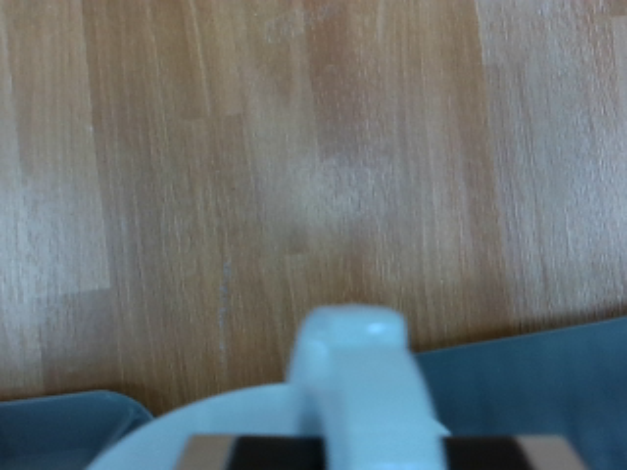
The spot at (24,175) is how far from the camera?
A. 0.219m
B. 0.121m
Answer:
A
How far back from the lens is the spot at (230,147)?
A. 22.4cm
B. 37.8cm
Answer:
A
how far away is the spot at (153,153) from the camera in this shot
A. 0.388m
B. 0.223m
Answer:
B
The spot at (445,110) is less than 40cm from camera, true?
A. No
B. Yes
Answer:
B
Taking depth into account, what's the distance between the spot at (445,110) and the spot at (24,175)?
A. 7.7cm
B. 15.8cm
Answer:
B
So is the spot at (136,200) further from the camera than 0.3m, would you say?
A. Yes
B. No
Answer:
B
